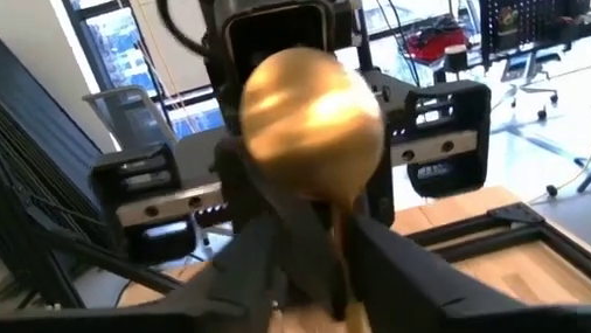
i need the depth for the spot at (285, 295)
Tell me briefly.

0.61 m from the camera.

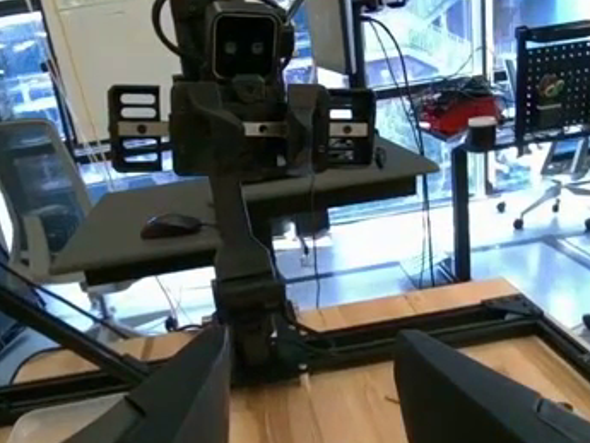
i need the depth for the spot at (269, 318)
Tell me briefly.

0.70 m from the camera.

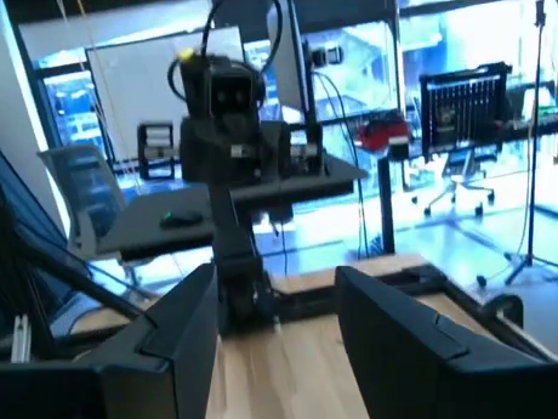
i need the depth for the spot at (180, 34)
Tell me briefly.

2.99 m from the camera.

